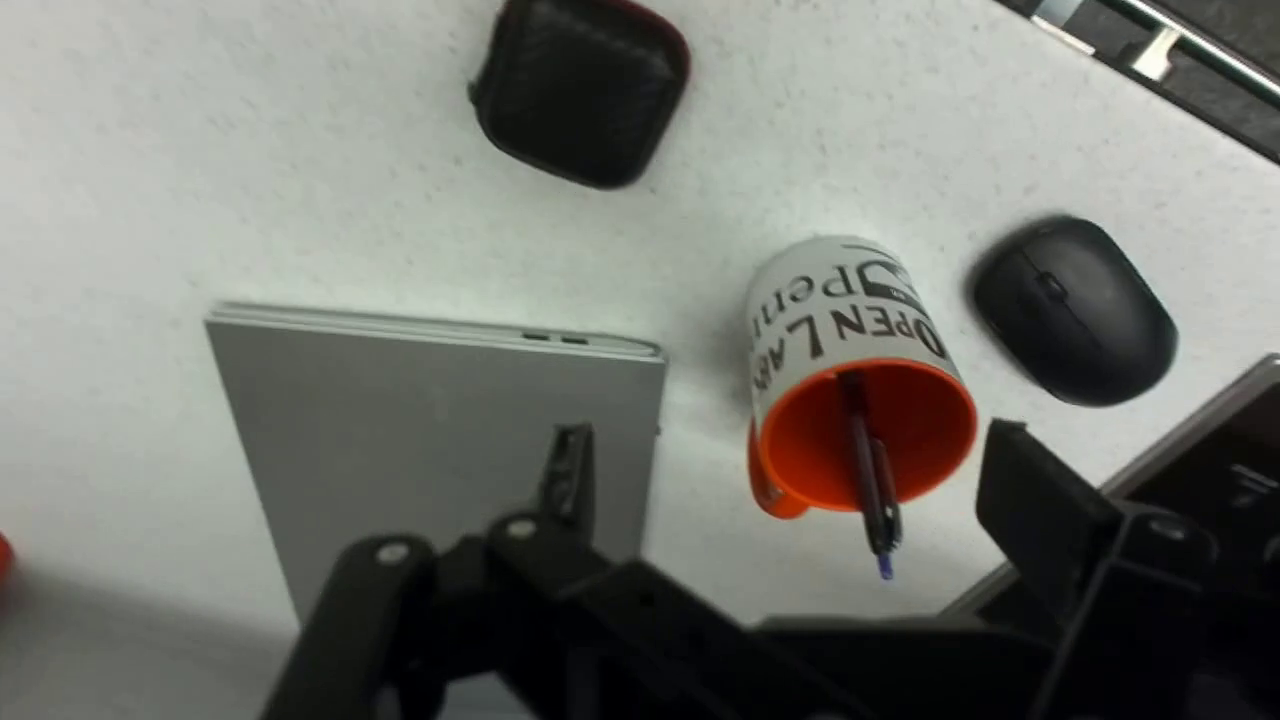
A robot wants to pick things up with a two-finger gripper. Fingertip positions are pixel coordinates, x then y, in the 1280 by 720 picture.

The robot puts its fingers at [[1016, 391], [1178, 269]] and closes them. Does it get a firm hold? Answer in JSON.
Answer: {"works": true}

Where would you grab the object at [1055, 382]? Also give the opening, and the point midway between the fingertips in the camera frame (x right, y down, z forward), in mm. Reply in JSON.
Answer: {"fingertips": [[993, 361], [1160, 259]], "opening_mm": 83, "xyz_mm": [207, -24, 354]}

